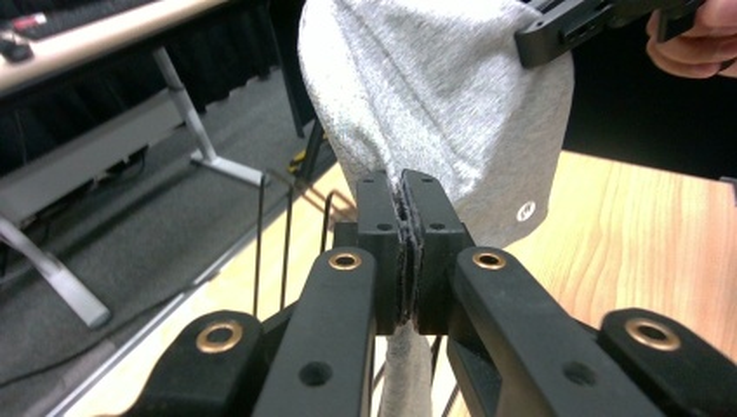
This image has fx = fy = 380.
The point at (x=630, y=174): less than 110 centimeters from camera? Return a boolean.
true
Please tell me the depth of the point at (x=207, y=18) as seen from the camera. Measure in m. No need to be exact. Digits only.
1.03
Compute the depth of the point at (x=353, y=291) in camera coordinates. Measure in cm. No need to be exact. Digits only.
7
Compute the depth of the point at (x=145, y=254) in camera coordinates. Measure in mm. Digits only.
1400
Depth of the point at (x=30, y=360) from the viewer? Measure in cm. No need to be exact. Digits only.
112
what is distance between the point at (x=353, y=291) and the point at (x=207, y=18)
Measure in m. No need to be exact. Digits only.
1.19
